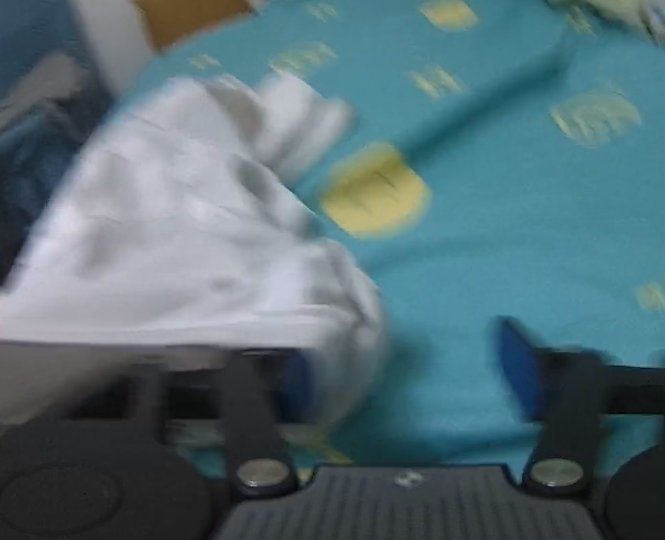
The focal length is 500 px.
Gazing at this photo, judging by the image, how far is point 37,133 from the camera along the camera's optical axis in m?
0.824

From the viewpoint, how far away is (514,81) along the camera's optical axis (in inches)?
16.14

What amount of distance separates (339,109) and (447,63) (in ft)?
0.510

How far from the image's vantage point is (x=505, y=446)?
16.6 cm

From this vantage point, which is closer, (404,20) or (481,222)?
(481,222)

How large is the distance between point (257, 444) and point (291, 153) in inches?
12.02

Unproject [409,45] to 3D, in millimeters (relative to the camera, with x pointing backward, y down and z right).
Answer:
(-527, -254, 83)

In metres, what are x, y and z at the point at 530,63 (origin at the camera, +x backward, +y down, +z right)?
(-0.429, -0.197, 0.188)

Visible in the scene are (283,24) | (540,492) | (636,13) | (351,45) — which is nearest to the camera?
(540,492)

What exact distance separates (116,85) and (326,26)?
2.554ft

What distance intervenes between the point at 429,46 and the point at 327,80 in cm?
12.4

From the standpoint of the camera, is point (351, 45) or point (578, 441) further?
point (351, 45)

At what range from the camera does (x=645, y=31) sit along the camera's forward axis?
395mm

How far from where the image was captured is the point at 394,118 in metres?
0.398

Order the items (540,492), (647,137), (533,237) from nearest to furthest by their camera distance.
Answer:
(540,492) < (533,237) < (647,137)

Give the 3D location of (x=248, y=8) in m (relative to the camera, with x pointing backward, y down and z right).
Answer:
(-0.908, -0.514, -0.185)

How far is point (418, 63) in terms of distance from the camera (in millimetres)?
479

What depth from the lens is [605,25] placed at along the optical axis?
0.441m

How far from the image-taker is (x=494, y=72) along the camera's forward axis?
43.1 centimetres

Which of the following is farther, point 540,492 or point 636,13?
point 636,13

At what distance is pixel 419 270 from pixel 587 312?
8.9cm

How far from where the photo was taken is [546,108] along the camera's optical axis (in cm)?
38.0

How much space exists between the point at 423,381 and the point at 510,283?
0.247 ft
